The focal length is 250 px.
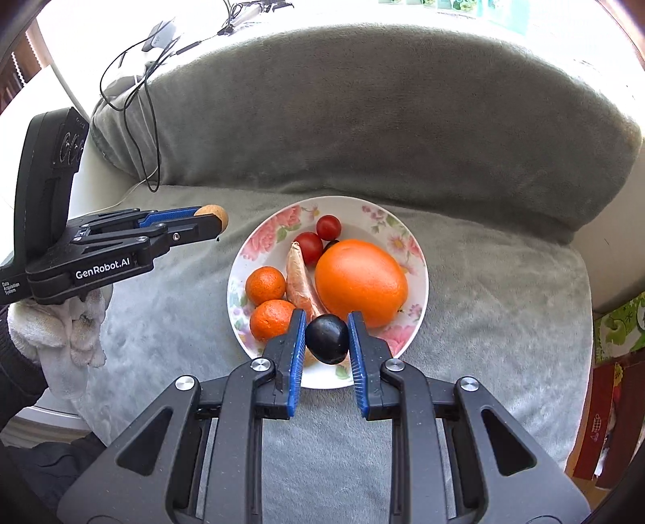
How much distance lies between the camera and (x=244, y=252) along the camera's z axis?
24.0 cm

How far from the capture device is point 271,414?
0.213 feet

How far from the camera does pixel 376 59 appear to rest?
14.7 centimetres

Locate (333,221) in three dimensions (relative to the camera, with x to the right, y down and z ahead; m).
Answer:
(0.009, -0.031, 0.234)

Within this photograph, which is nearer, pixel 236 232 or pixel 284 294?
pixel 284 294

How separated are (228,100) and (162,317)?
0.266 m

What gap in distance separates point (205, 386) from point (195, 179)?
391 millimetres

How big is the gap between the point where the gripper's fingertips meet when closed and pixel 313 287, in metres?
0.077

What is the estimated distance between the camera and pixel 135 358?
0.231m

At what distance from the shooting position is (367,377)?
0.074 meters

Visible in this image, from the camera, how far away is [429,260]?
231 mm

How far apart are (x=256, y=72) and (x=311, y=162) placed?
0.126m

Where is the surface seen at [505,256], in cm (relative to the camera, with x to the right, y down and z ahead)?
(19.4, 0.3, 21.3)

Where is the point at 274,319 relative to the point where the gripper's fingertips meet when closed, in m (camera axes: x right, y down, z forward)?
(-0.038, 0.012, 0.048)

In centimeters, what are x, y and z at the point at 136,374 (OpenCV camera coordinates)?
(-23.9, 15.3, 22.0)

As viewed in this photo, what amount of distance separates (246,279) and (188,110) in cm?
22.6

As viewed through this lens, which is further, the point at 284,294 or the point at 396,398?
the point at 284,294

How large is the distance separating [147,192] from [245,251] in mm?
326

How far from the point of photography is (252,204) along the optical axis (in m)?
0.306

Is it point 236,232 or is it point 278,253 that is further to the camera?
point 236,232

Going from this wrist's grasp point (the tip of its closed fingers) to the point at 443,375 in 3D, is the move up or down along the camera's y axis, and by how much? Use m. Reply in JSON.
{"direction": "down", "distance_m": 0.069}

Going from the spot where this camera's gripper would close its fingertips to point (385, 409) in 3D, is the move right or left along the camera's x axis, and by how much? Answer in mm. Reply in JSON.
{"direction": "right", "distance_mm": 18}

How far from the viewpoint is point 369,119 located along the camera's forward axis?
20.4 centimetres

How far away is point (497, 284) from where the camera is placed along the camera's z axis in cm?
20.3

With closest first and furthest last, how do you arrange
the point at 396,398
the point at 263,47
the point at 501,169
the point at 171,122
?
the point at 396,398 → the point at 263,47 → the point at 501,169 → the point at 171,122

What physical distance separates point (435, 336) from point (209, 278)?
0.248 metres

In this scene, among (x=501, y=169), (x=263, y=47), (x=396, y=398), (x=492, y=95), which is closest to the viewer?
(x=396, y=398)
